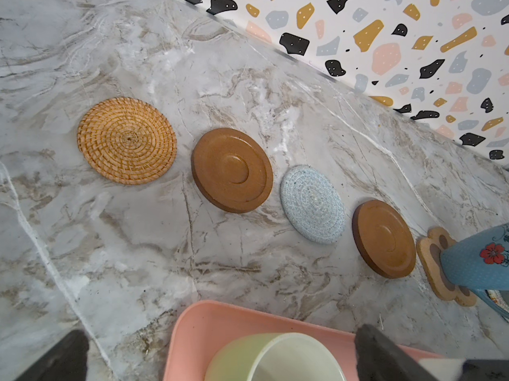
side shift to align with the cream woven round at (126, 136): left: 0.10 m
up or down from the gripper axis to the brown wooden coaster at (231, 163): down
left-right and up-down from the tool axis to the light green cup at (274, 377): right: 0.05 m; down: 0.15 m
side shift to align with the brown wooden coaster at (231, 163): right: 0.02 m
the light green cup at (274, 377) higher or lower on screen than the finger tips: lower
